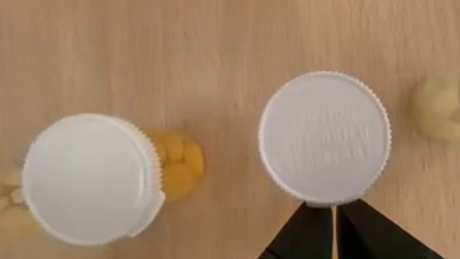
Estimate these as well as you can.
**Could you tell me whether the bottle located at <324, 137> would fit into a gap 4.6 cm wide? (yes/no)**
Yes

